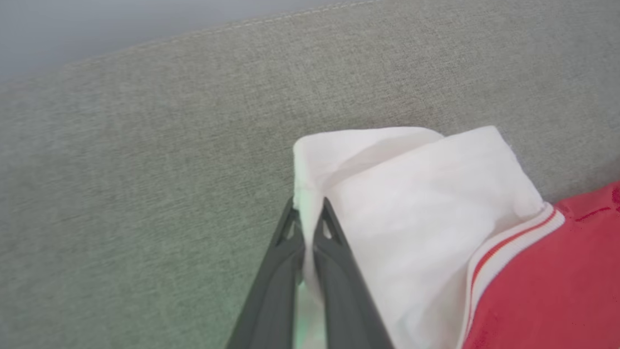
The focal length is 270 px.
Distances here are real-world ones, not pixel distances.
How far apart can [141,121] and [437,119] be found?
163mm

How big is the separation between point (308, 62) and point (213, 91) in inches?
2.20

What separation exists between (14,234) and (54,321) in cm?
4.8

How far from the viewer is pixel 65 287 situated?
0.13 metres

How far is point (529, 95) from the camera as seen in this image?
16.4 centimetres

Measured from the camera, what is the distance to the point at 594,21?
0.615ft

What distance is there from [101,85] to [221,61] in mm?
66

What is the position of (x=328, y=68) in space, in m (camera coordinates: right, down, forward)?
(0.010, -0.061, 0.153)

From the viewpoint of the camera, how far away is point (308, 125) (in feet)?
0.48

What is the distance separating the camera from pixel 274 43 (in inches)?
6.05

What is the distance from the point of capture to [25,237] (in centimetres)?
13.3

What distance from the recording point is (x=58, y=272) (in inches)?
5.24

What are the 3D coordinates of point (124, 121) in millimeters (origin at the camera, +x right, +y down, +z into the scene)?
(-98, -28, 141)

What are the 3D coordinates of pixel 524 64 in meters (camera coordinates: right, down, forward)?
(0.141, -0.072, 0.170)

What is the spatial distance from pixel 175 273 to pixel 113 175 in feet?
0.19

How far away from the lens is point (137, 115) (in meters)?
0.14

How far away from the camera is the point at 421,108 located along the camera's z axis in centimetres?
15.4

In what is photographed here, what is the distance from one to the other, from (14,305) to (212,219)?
0.11m
